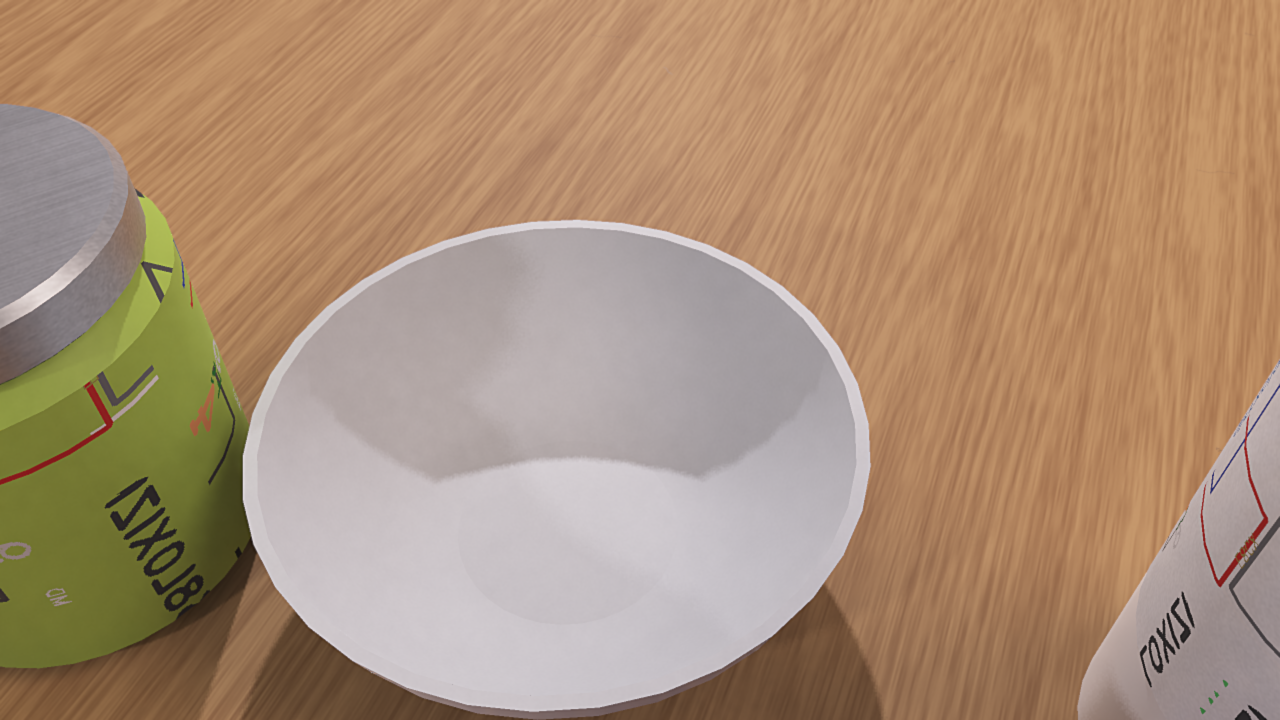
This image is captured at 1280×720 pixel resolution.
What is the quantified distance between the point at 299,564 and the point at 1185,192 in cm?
31.3

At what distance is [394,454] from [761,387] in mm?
96

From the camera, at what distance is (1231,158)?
390 millimetres

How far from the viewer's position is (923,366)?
0.321 m

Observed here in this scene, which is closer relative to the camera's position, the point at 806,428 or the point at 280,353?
the point at 806,428

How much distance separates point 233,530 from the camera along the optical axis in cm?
26.4

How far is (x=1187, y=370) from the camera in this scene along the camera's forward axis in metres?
0.320

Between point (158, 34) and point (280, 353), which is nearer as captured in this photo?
point (280, 353)

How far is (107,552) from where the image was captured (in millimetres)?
231

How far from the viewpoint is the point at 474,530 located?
277 mm

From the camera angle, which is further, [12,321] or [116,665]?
[116,665]

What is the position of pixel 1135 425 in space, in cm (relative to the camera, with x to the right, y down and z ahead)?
(13.8, 1.8, 30.6)

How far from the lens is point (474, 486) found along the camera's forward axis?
0.939ft

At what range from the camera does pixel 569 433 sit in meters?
0.298

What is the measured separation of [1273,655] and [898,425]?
137 millimetres

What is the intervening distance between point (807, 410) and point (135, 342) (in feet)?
0.492

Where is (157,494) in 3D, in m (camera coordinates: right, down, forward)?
(-0.103, 0.029, 0.234)

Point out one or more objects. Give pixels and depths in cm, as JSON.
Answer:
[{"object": "bowl", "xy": [556, 468], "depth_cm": 29.0}]
